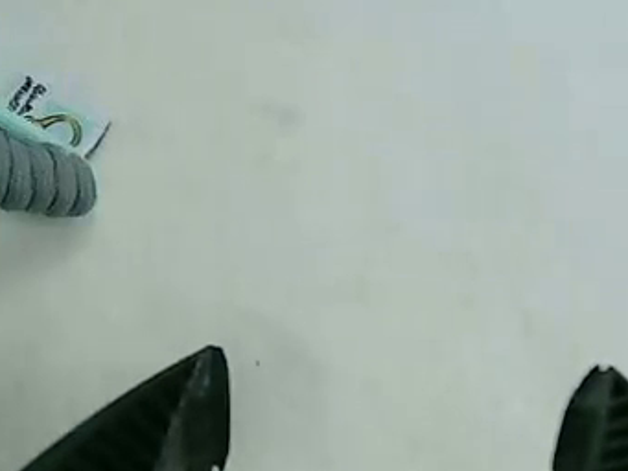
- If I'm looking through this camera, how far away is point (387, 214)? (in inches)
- about 9.4 in
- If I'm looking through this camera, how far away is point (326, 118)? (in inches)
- about 9.8 in
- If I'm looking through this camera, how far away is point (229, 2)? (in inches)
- about 10.4 in
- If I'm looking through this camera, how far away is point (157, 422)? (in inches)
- about 4.6 in
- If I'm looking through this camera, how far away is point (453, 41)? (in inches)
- about 10.4 in
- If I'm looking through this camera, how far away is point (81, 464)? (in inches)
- about 4.2 in
